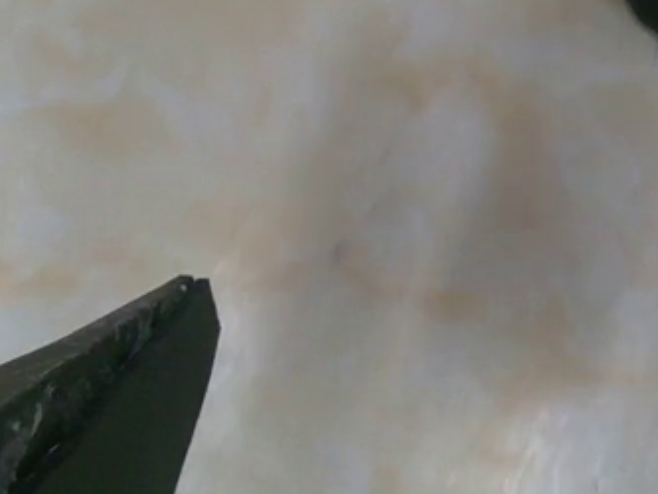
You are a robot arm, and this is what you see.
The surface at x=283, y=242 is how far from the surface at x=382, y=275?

26mm

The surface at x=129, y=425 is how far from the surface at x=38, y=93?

130mm

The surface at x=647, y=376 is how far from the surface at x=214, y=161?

125mm

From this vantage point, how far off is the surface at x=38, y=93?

225mm

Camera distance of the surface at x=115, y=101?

223mm

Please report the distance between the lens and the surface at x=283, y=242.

222mm

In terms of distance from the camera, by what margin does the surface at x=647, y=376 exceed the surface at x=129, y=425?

97mm

